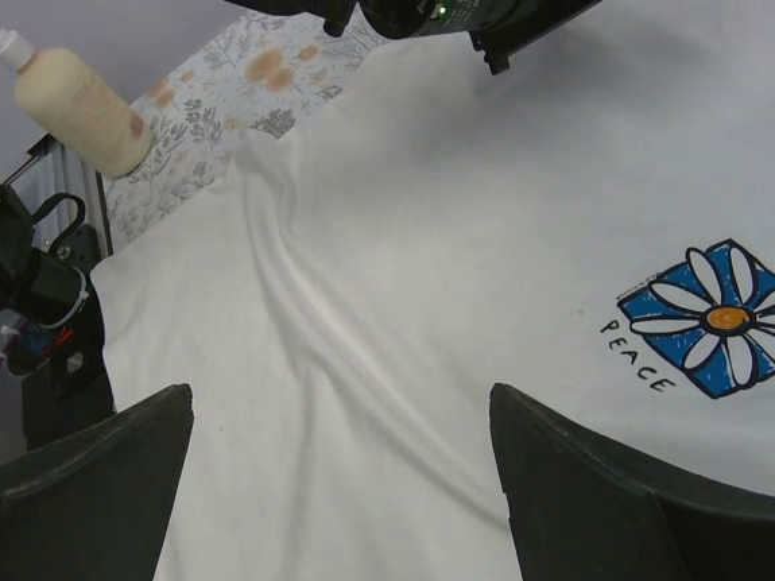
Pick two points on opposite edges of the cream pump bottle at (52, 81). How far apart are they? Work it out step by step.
Real size ≈ 7.3 cm
Edge pixels: (24, 110), (77, 57)
Size in the image = √((77 - 24)² + (110 - 57)²) = 75 px
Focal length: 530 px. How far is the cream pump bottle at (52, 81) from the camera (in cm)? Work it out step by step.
Distance = focal length × real size / size in the image = 530 × 7.3 / 75 = 51.6 cm
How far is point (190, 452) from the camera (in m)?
0.384
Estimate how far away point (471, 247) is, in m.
0.350
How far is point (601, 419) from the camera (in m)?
0.268
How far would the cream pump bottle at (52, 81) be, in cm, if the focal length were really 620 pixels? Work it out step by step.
Distance = focal length × real size / size in the image = 620 × 7.3 / 75 = 60.3 cm
